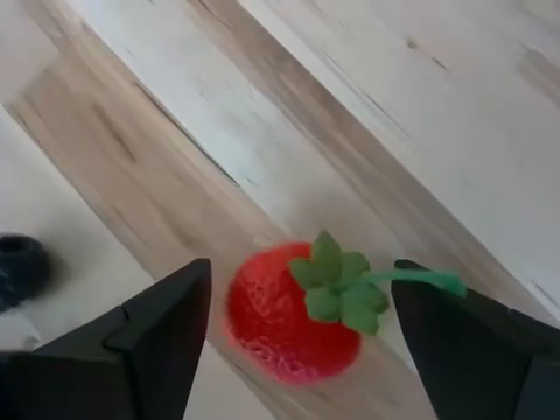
| axial distance tip to the dark berry located at column 9, row 266 | 0.7 cm. |
| the small strawberry located at column 305, row 299 from gripper fingertips | 2.2 cm. |
| the dark berry located at column 9, row 266 left/right of gripper | Left. |
